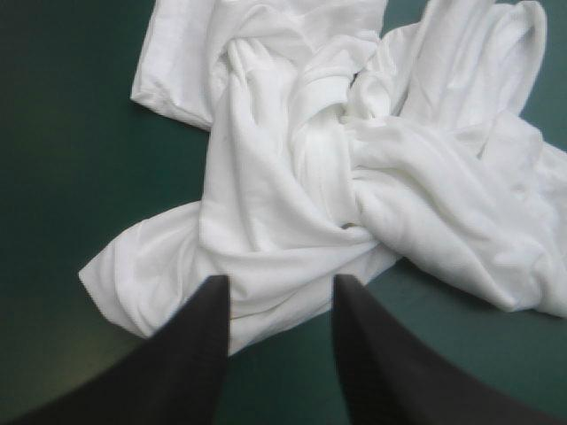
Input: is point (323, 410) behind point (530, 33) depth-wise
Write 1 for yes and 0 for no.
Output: 0
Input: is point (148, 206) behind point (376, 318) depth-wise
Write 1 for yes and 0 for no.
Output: 1
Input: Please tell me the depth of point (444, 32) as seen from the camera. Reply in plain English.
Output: From the lens, point (444, 32) is about 0.28 m away.
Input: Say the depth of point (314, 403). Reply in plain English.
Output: The camera depth at point (314, 403) is 0.25 m.
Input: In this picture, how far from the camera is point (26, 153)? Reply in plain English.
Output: Judging by eye, point (26, 153) is 0.29 m from the camera.
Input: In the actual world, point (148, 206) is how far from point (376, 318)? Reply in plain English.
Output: The Euclidean distance from point (148, 206) to point (376, 318) measures 0.22 m.
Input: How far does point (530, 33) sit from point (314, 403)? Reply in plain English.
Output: In the real scene, point (314, 403) and point (530, 33) are separated by 0.28 m, point to point.
